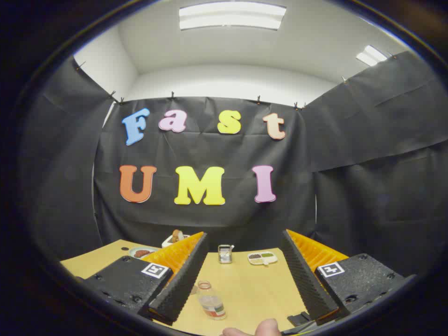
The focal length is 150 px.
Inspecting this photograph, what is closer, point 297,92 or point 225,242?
point 225,242

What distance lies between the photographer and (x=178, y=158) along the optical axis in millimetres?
1103

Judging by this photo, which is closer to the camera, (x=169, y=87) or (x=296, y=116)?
(x=296, y=116)

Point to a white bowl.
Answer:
[173, 239]

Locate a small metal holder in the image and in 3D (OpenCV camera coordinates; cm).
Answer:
(225, 253), at (-0.9, 50.9, 68.2)

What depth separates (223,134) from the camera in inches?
47.10

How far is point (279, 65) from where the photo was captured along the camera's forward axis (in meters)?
1.715

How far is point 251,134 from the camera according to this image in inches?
47.75

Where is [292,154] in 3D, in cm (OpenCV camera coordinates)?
(55.1, -13.3, 114.5)

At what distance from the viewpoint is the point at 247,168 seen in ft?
3.592

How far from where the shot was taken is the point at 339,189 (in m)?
0.791

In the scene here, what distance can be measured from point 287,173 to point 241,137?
48.0cm

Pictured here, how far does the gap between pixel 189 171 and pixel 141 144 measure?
0.519 metres

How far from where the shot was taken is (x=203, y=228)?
3.035 ft

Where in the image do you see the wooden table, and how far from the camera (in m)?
(249,284), 0.440 m

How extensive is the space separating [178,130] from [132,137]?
44.0cm

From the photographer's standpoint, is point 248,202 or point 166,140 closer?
point 248,202

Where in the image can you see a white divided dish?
[262, 257]

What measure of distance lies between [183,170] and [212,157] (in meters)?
0.236

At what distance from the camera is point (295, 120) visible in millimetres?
1250

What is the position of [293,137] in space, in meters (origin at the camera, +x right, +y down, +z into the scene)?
(0.586, -0.309, 1.196)

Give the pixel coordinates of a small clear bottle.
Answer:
(211, 301)
